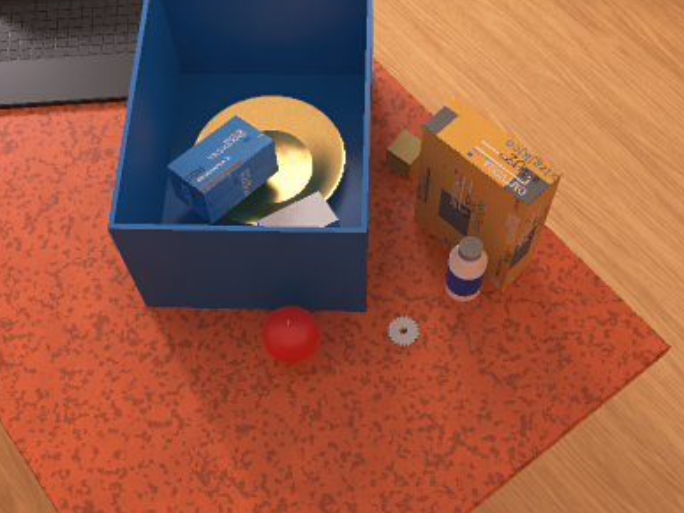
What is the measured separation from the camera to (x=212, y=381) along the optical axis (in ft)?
4.024

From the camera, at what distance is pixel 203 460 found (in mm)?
1178

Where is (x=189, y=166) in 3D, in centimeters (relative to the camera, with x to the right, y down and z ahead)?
(-20.6, -12.1, 127.0)

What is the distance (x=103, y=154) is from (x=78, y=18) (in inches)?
10.23

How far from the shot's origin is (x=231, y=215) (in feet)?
4.299

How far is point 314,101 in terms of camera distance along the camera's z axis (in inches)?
56.15

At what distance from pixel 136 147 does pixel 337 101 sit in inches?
14.16

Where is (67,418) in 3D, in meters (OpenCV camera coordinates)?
(-0.356, 0.210, 1.207)

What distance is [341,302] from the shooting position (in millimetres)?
1243

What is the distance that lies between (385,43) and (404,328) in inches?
49.63

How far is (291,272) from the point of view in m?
1.169

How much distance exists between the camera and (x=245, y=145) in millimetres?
1287

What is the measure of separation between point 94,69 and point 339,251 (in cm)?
58.2

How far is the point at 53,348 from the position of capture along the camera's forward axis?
1253 millimetres
